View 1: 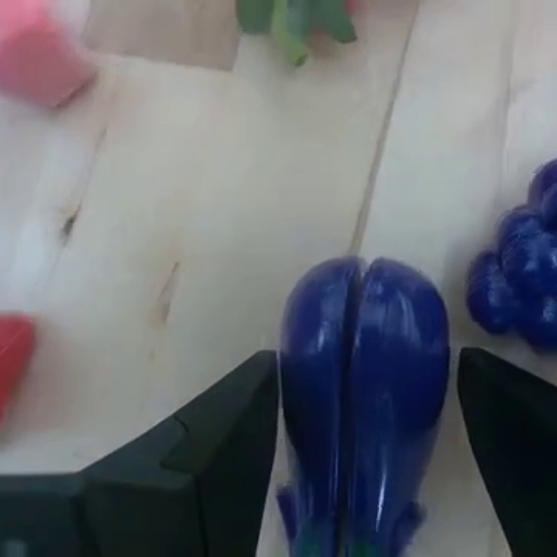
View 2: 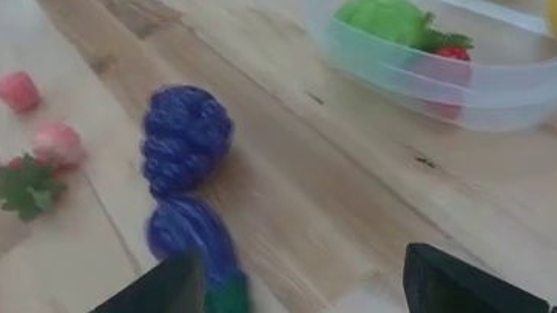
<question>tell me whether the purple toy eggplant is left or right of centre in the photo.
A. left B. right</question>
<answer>A. left</answer>
